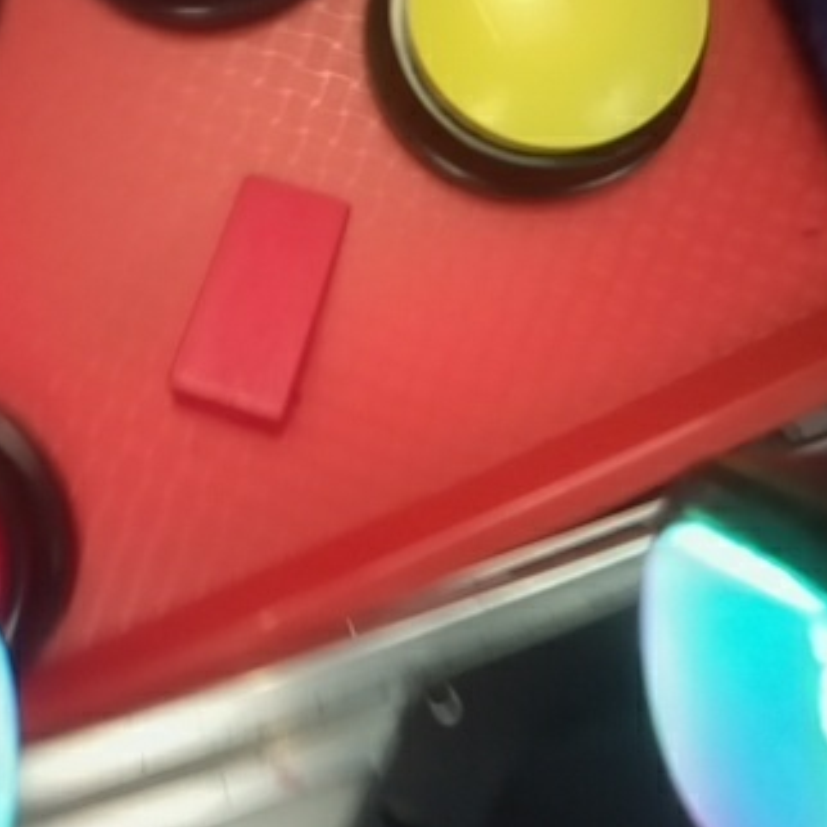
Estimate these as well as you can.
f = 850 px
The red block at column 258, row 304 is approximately 29mm in width.
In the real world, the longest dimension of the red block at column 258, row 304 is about 59mm.
